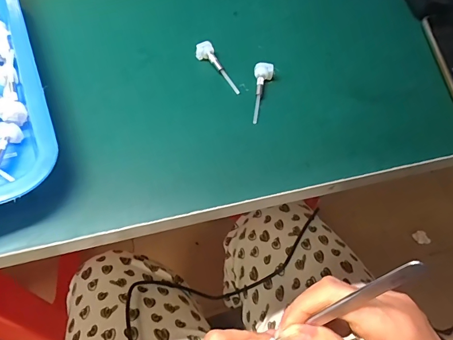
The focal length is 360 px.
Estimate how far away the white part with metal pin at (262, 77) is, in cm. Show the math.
Opposite edges: (257, 62), (256, 124)
Real size ≈ 5.8 cm
Size in the image = sqrt((257 - 256)^2 + (124 - 62)^2) = 62 px
Distance from the camera = focal length * real size / size in the image = 360 * 5.8 / 62 = 33.7 cm
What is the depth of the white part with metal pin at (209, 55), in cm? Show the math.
Opposite edges: (205, 40), (237, 94)
Real size ≈ 6.2 cm
Size in the image = sqrt((237 - 205)^2 + (94 - 40)^2) = 63 px
Distance from the camera = focal length * real size / size in the image = 360 * 6.2 / 63 = 35.4 cm
